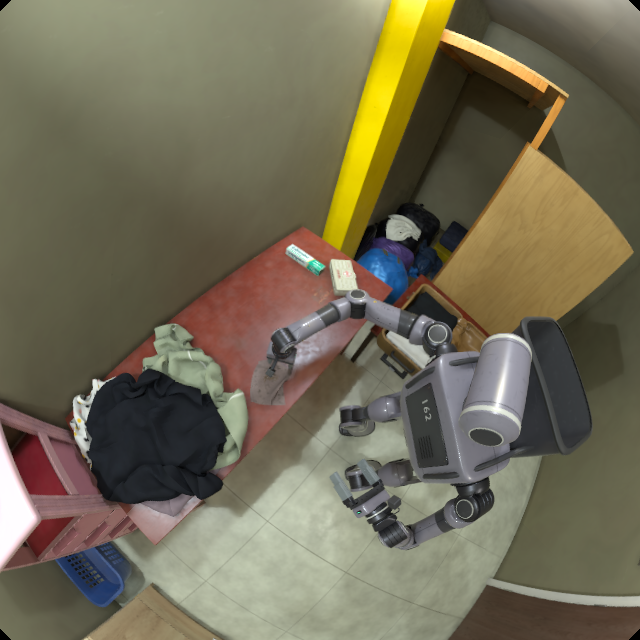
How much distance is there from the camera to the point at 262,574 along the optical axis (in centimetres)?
103.0

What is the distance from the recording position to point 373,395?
1.772 metres

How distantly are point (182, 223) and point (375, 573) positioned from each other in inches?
82.22

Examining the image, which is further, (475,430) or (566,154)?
(566,154)

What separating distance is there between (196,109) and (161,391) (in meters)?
0.863

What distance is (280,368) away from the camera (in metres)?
0.979

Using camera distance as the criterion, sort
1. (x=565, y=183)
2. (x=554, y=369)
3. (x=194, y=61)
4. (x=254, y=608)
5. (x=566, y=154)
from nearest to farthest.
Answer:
(x=194, y=61) → (x=554, y=369) → (x=565, y=183) → (x=254, y=608) → (x=566, y=154)

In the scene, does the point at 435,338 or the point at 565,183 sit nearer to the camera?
the point at 435,338

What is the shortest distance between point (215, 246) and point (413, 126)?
1.787m

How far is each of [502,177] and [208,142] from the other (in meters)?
2.947

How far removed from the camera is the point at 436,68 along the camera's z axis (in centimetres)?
116.1

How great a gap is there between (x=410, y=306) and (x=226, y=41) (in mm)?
1583

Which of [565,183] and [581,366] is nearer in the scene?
[565,183]

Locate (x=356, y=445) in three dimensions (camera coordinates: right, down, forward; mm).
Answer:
(233, 801, 1571)

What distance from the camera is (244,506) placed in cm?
125.0

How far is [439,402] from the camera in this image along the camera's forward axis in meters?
0.602

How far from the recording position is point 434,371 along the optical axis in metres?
0.637

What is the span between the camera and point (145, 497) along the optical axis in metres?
0.584

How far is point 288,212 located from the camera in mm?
1222

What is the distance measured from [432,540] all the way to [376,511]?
142.7 centimetres

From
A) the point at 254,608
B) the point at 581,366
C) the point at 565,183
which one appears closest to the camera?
the point at 565,183

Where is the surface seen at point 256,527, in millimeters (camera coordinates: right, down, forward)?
(-367, 1200, 1194)

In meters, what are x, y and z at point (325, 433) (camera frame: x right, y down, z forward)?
(0.035, 0.713, 1.580)
